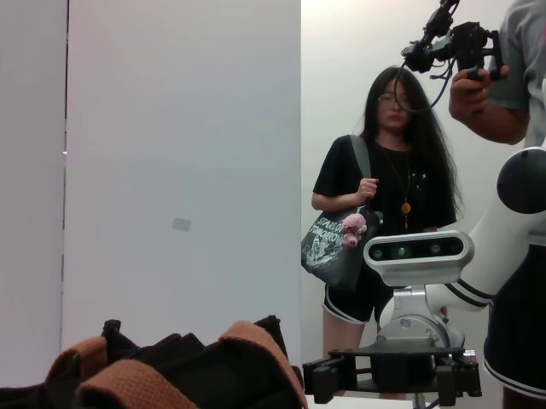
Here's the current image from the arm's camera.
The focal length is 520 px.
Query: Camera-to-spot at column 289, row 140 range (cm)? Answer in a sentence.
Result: I'd say 88.9 centimetres.
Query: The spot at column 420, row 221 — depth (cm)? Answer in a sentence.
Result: The spot at column 420, row 221 sits about 198.0 centimetres away.
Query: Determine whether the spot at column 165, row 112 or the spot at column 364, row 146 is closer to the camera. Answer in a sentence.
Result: Pretty sure it's the spot at column 165, row 112.
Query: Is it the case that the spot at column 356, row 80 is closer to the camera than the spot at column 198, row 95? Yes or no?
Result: No
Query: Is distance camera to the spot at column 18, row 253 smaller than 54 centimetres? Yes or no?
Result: No
